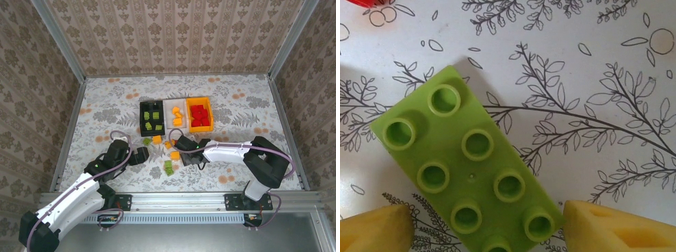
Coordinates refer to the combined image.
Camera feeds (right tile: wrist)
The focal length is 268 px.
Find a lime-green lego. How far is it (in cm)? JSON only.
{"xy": [467, 177], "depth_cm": 8.1}
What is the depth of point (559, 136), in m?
0.09
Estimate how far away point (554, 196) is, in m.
0.10
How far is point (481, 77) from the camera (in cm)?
9.0
